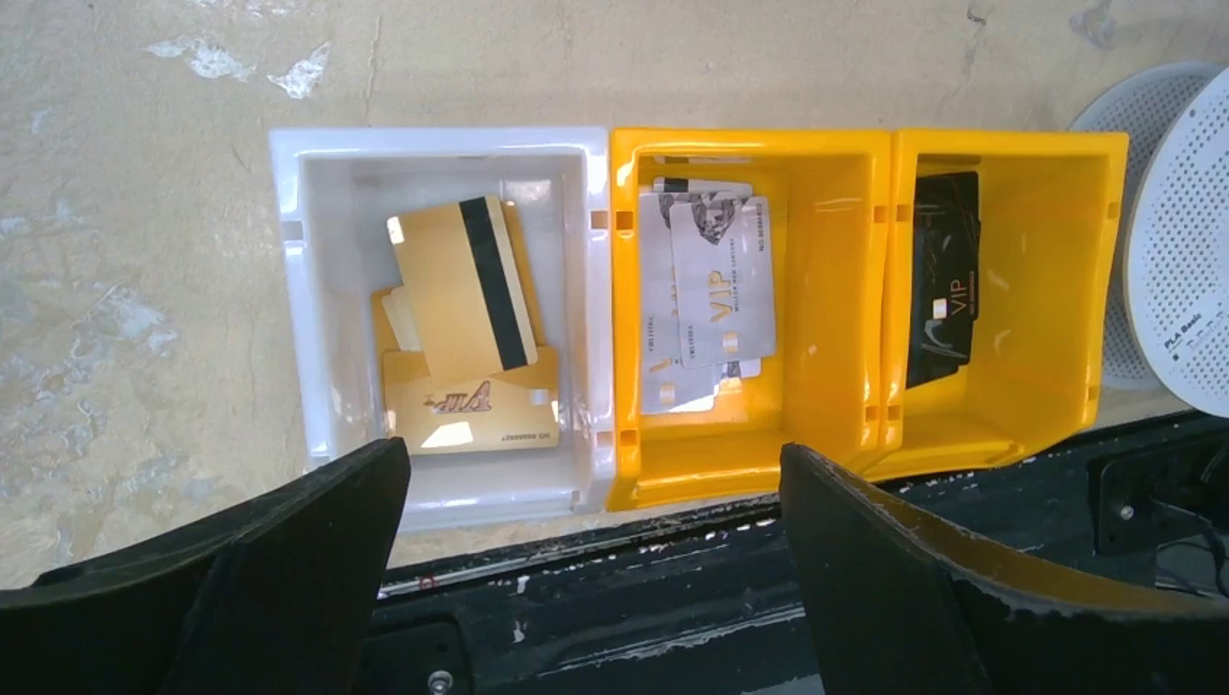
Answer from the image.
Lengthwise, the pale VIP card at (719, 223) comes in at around 88 mm.
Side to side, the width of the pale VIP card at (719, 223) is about 53 mm.
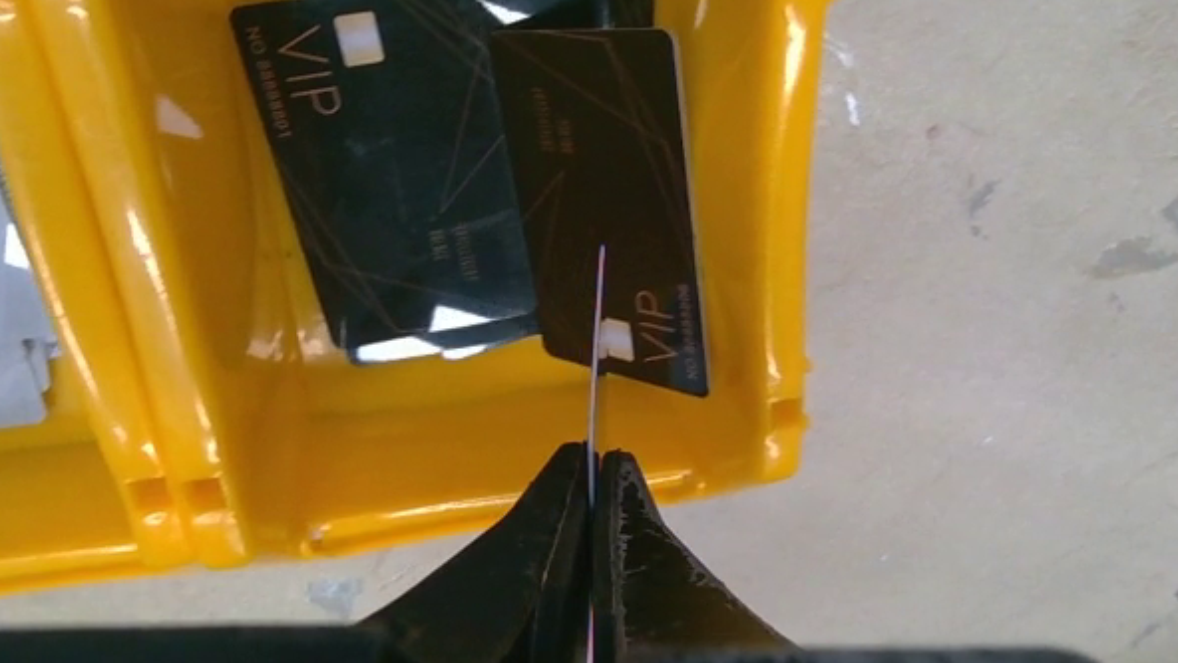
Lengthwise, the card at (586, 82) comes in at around 83 mm.
